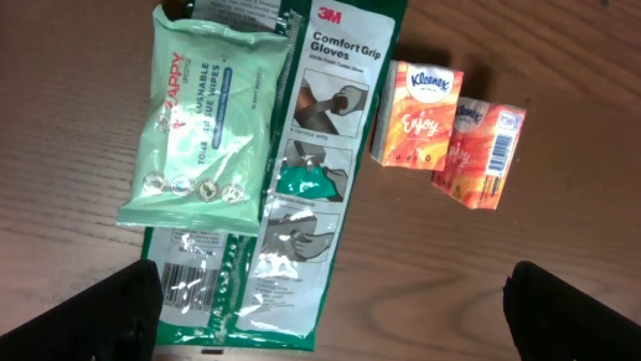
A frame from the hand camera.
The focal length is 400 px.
1. Which side edge of the image, right or left, would the barcode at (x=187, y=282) reach first if pushed sideways along the shortest route out?
left
2. If only the left half of the picture were kept, would the light green wipes pack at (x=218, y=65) be cropped out?
no
